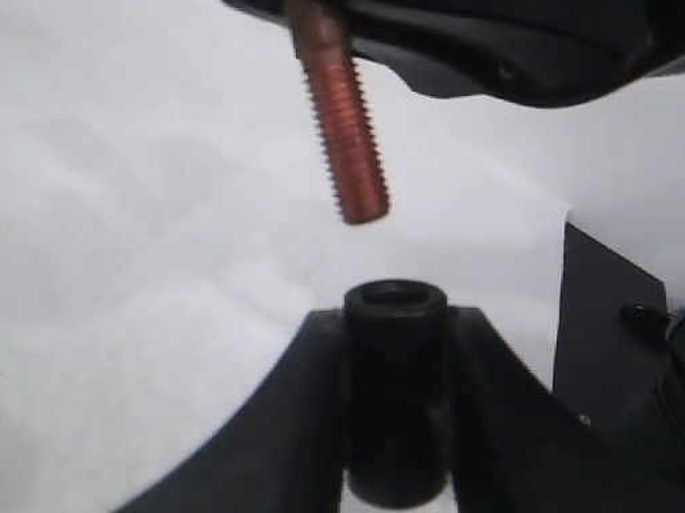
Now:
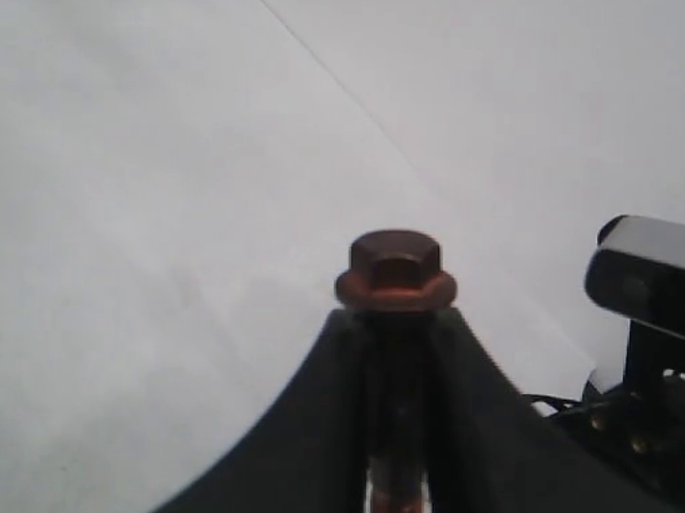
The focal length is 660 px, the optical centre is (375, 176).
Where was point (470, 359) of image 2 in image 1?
on the gripper
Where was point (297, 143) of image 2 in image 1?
[220, 71]
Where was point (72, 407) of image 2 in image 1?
[58, 347]
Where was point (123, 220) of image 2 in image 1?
[59, 174]
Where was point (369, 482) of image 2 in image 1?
moved
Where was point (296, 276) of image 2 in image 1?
[253, 189]
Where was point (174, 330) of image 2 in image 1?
[143, 259]
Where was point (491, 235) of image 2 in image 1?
[435, 111]
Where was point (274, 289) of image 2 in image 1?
[234, 205]
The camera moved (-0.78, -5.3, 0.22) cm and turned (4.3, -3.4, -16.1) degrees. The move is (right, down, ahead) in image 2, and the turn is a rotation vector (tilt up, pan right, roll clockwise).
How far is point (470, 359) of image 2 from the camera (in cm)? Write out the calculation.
In image 1: it moves with the camera, so can't triangulate
Estimated depth ≈ 9.4 cm
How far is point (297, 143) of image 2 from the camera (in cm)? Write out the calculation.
In image 1: (220, 71)
Lens distortion: small
With the camera's turn undone = (220, 71) rotated by (-4.3, 3.4, 16.1) degrees = (289, 89)
Disparity in y = 89 - 143 = -54 px
Pixels from centre = 89 - 176 = -87 px
Depth = (focal length × move down - pixels from centre × move ahead) / disparity = (660 × (-5.3) - (-87) × 0.22) / (-54) = (-3498 - (-19.14)) / (-54) = -3478.86 / (-54) = 64.4 cm
